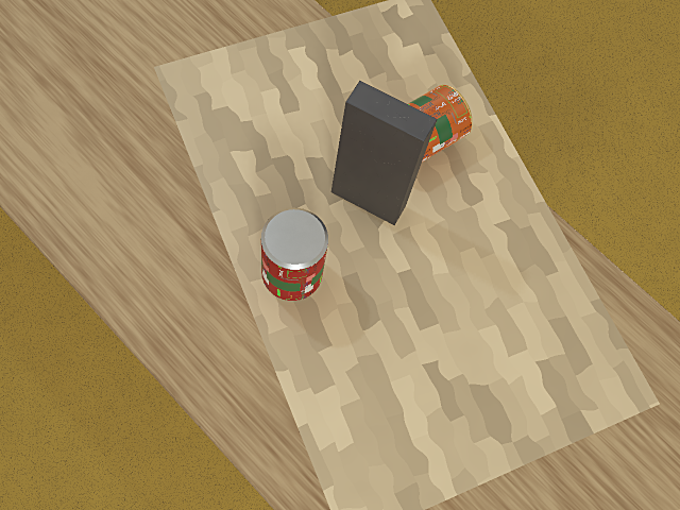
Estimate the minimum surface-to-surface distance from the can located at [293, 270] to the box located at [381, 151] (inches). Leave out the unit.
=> 3.3
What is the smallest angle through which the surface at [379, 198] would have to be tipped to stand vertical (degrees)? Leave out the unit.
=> 0
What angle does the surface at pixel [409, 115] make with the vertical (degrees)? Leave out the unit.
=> 90
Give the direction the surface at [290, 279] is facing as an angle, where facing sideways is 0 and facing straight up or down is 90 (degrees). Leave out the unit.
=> 0
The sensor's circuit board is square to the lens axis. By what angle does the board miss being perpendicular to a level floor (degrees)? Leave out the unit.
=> 67
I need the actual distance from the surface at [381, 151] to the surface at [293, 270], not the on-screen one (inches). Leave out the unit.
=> 6.4
